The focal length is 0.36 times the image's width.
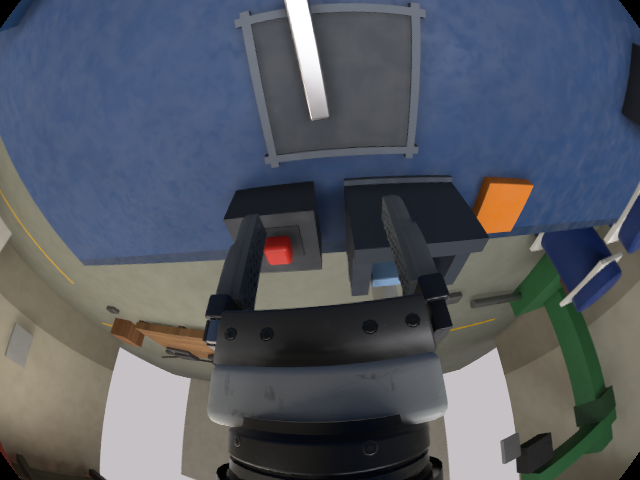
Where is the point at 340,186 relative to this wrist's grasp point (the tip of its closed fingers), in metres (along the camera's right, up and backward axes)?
(0.034, 0.078, -0.258)

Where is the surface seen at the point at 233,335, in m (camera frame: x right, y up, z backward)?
(-0.028, -0.031, -0.067)

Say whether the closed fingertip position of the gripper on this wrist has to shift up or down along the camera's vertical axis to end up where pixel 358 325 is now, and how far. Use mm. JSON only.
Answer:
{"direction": "down", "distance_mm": 39}

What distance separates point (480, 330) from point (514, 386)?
2.063 m

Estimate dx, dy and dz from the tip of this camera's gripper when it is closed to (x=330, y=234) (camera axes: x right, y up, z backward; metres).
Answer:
(0.021, -0.003, -0.343)

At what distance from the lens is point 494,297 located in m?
2.406

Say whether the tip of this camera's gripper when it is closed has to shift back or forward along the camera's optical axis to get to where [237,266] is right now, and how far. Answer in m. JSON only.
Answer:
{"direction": "back", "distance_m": 0.029}

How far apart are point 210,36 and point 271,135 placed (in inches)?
7.01

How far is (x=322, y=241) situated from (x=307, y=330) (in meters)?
0.422

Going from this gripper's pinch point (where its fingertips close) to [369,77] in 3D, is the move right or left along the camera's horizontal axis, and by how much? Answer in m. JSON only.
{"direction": "right", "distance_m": 0.065}

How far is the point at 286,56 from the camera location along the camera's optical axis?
227mm

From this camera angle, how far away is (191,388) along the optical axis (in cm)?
823.9

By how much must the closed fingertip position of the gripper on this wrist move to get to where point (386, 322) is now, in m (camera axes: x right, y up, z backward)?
(0.019, -0.038, 0.067)

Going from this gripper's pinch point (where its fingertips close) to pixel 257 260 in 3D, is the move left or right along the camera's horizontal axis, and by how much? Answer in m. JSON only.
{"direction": "left", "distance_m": 0.033}

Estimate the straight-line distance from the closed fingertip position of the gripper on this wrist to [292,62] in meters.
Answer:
0.239

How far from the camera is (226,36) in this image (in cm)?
20.1

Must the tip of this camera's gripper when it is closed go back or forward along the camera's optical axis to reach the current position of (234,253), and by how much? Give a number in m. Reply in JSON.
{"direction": "back", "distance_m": 0.023}

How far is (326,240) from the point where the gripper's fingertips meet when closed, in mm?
356

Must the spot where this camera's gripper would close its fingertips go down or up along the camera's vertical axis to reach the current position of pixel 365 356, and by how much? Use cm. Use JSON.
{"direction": "down", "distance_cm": 4.6}

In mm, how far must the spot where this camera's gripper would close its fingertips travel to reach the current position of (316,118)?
210
